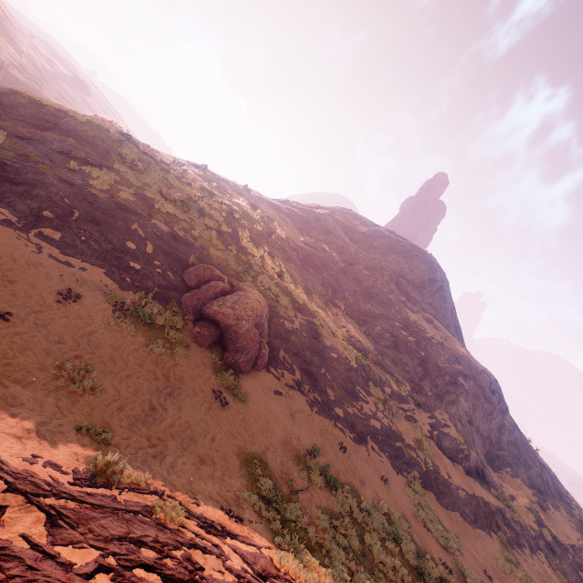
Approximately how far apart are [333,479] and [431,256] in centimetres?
5029

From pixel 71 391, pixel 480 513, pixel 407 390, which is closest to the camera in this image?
pixel 71 391

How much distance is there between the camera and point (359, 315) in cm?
2902

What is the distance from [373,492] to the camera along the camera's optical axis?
41.5ft

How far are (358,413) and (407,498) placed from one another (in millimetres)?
4364

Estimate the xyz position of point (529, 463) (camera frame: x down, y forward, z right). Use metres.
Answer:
(17.26, 29.38, 23.81)

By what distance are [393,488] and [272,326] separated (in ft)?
32.6

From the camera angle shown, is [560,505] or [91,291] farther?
[560,505]

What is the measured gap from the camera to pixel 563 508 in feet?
93.2

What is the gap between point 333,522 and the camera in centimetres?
905

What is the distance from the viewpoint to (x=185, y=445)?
25.6 feet

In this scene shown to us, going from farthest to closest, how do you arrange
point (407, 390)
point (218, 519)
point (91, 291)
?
point (407, 390)
point (91, 291)
point (218, 519)

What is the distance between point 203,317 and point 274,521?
8.56m

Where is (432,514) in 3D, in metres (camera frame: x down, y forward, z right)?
(10.95, 14.40, 6.93)

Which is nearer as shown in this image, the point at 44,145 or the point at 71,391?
the point at 71,391

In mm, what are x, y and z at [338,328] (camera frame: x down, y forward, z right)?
(3014, 24008, 3843)

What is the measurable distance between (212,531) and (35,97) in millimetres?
24447

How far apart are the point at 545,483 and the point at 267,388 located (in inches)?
1333

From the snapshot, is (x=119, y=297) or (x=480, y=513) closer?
(x=119, y=297)

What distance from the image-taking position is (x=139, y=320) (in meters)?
11.1

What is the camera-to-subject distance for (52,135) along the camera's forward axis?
15906mm

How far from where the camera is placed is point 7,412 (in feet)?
17.6

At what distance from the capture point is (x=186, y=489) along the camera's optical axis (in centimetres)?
618
